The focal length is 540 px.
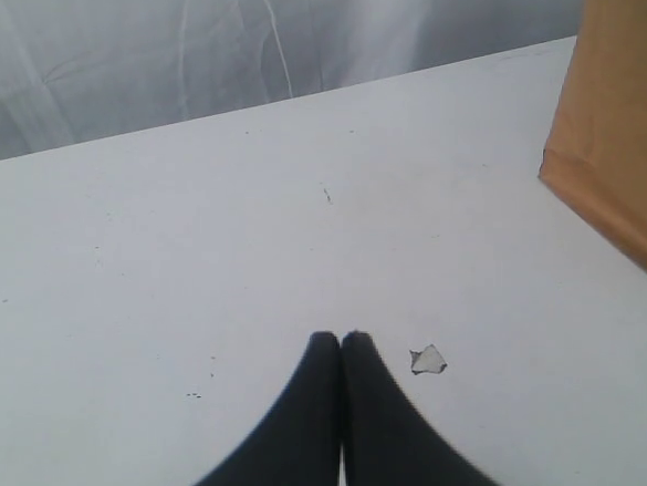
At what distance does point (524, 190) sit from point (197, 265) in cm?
27.7

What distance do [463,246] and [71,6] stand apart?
23.55 inches

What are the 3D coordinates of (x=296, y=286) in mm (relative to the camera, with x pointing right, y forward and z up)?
(-19, 401, -32)

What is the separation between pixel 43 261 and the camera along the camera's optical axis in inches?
18.88

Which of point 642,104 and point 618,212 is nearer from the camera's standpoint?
point 642,104

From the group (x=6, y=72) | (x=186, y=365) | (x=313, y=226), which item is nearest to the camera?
(x=186, y=365)

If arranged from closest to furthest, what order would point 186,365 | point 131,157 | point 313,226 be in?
point 186,365, point 313,226, point 131,157

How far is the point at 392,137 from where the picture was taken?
1.863 ft

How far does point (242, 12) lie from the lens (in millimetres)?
720

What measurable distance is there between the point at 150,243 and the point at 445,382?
28.7 cm

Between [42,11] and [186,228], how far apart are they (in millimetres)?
422

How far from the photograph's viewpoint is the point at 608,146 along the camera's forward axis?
13.95 inches

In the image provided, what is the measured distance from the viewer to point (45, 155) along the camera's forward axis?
2.220 ft

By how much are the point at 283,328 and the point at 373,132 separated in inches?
11.53

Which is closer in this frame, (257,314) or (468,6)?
(257,314)

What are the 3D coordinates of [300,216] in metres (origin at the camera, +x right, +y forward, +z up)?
(-0.020, 0.476, 0.023)

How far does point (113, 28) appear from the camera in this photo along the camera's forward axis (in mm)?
714

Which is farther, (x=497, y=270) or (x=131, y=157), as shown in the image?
(x=131, y=157)

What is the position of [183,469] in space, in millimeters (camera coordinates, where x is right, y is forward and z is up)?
(-75, 297, -120)

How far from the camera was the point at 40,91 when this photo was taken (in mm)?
750

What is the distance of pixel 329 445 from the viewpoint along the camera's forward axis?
0.077 metres

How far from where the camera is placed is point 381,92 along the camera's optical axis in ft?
2.201

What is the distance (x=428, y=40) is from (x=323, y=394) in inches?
30.11
